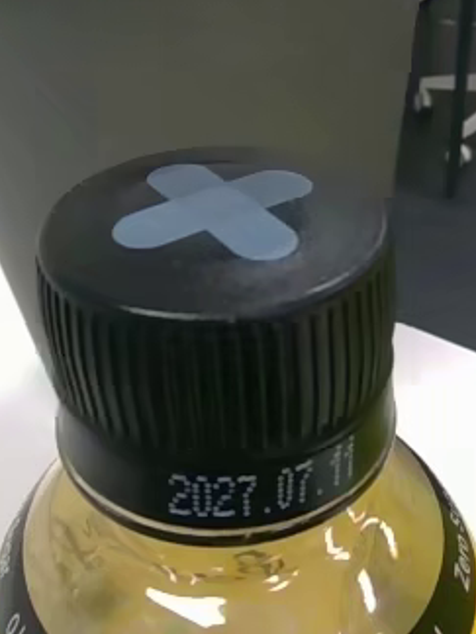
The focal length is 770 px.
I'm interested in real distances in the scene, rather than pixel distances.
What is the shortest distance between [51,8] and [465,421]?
0.25m

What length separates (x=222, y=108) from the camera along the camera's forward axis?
0.22m

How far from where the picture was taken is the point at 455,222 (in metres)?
1.90

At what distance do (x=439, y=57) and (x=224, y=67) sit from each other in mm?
2741

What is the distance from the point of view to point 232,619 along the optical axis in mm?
82

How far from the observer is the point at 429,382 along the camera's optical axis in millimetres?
381

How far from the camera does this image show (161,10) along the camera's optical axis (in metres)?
0.20

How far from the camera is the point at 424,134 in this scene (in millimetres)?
2318

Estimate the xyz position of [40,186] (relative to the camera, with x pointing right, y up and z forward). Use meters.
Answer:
(-0.064, 0.042, 0.250)

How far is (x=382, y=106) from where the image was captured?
10.45 inches

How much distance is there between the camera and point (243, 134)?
0.23 metres

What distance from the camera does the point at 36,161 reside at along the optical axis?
24.2 cm

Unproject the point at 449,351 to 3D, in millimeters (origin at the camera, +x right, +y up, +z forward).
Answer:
(110, -18, 398)

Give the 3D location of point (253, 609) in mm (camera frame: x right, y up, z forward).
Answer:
(2, -32, 82)
